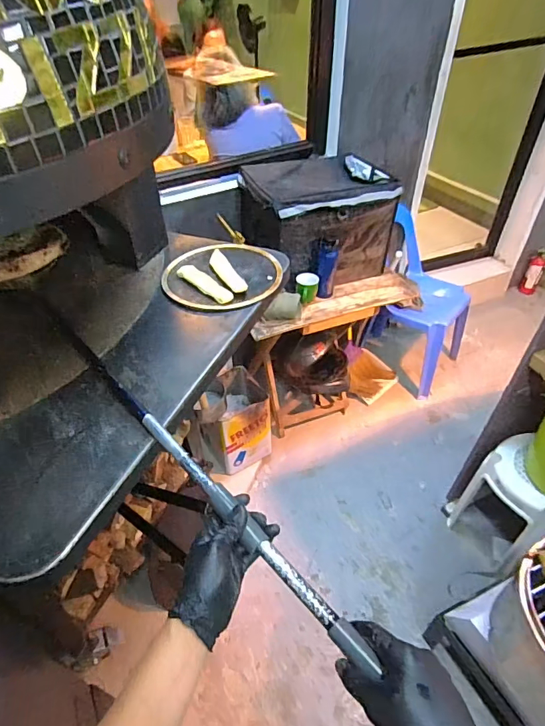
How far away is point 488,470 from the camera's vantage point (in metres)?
1.493

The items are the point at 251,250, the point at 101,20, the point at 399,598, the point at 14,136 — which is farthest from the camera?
the point at 399,598

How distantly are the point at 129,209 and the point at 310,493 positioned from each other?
1.326 m

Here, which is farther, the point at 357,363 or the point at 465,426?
the point at 357,363

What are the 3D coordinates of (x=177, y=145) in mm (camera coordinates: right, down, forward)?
(-506, -1121, 2376)

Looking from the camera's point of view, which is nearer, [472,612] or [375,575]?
[472,612]

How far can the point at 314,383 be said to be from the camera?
194.7 centimetres

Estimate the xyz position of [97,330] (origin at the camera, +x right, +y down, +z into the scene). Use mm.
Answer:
(-328, -58, 808)

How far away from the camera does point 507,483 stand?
4.655 ft

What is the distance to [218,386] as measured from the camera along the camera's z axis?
1508 millimetres

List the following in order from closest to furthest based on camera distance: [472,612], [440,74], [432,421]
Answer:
[472,612]
[440,74]
[432,421]

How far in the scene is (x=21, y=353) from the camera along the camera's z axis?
744mm

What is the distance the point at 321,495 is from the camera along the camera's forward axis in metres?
1.798

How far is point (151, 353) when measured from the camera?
2.515 feet

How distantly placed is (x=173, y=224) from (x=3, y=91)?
140.7 centimetres

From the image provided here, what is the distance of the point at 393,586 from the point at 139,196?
4.843 feet

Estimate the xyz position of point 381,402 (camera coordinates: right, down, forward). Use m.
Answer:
(0.525, 0.203, 2.210)

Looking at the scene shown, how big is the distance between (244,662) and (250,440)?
2.537 ft

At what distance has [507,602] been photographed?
46.88 inches

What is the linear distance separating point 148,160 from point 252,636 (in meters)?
1.421

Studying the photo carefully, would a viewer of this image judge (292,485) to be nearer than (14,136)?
No

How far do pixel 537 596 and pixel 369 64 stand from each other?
1799mm

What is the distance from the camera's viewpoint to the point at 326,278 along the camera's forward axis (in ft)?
5.450
